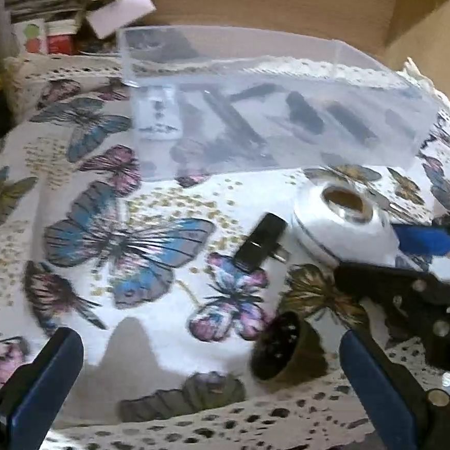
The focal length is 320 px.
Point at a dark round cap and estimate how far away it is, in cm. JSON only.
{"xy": [284, 347], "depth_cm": 12.7}
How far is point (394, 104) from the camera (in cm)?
20.0
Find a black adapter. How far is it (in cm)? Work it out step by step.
Location: (258, 244)
Edges: (248, 234), (285, 261)
Size in pixels = √((285 − 248)² + (261 − 234)²) = 46 px
Actual size ≈ 2.6 cm
Depth = focal length × actual size / size in pixels = 320 × 2.6 / 46 = 18.1 cm
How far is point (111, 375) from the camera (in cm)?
12.2
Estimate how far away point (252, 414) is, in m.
0.117
